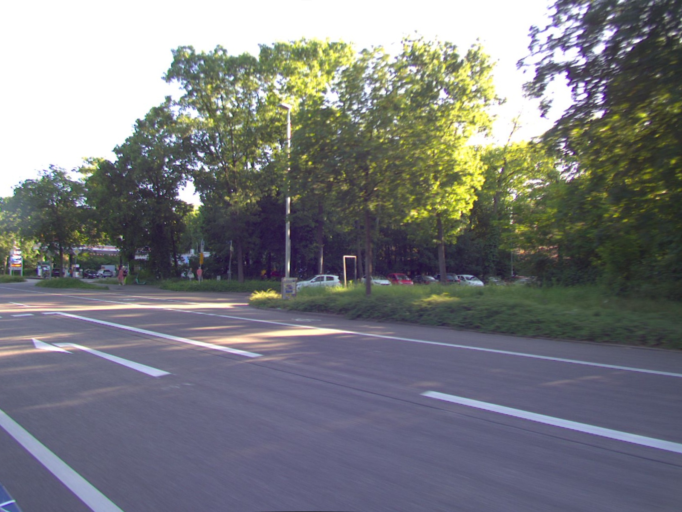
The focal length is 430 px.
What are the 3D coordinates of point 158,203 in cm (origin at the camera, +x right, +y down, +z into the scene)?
(-1609, -453, 3636)

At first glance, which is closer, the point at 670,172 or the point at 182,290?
the point at 670,172

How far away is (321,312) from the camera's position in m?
15.4

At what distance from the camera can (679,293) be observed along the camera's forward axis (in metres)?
16.3

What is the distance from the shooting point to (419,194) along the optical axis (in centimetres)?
1499

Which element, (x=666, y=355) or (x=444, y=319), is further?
(x=444, y=319)

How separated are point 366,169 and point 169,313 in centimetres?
851

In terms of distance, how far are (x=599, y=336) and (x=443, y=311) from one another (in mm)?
3836

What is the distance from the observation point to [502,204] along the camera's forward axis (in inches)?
1900

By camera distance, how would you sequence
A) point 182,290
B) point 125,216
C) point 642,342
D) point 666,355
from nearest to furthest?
point 666,355 → point 642,342 → point 182,290 → point 125,216

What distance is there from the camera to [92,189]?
138 ft

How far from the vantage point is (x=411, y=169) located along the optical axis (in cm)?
1288

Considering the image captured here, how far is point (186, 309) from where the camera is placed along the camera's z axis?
16879mm

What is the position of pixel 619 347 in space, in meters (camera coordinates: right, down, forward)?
(5.76, 1.85, 9.30)

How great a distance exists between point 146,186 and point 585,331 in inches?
1745

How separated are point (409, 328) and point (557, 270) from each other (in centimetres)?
1482

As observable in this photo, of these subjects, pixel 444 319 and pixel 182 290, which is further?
pixel 182 290

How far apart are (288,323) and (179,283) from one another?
30.4 m

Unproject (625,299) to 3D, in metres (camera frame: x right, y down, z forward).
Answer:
(10.65, 1.60, 16.87)

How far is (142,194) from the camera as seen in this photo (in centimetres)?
4115

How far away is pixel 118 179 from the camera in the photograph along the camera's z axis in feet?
125

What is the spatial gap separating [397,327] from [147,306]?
11490 millimetres

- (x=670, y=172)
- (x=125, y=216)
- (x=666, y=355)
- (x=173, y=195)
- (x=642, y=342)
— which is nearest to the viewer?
(x=666, y=355)
